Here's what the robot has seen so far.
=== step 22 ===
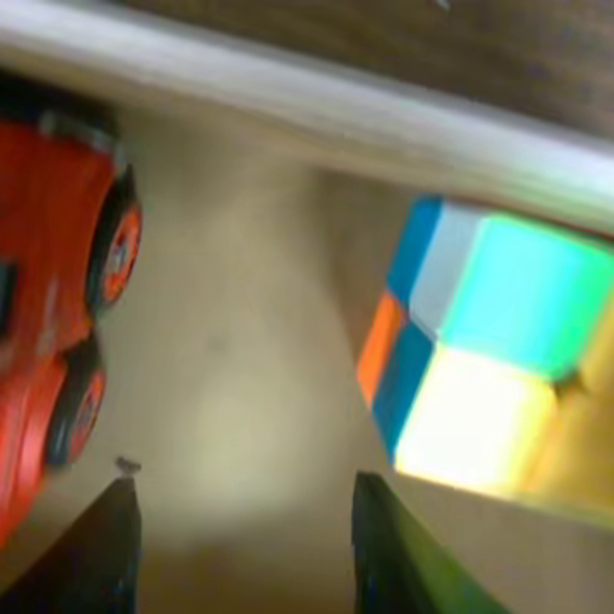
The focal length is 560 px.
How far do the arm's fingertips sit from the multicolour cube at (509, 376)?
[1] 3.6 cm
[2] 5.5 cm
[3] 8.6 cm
2
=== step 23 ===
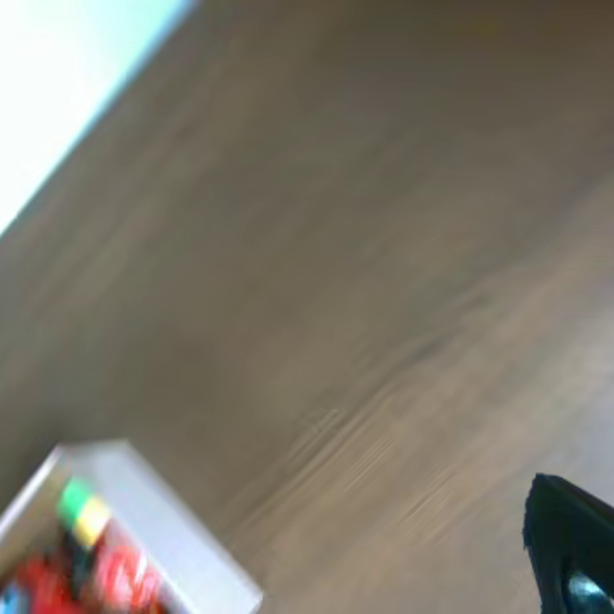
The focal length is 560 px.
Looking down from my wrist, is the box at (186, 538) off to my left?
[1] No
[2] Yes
2
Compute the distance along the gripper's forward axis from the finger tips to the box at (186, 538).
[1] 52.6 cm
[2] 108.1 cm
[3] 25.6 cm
3
